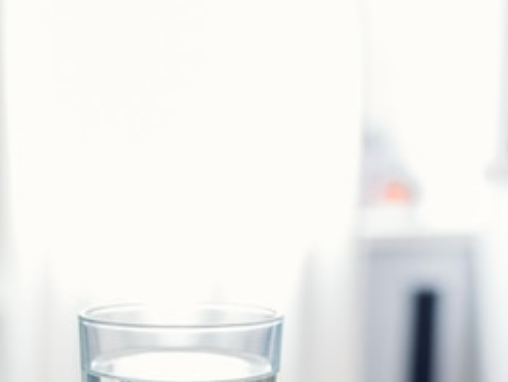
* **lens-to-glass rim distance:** 0.744 meters
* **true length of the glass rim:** 0.071 meters
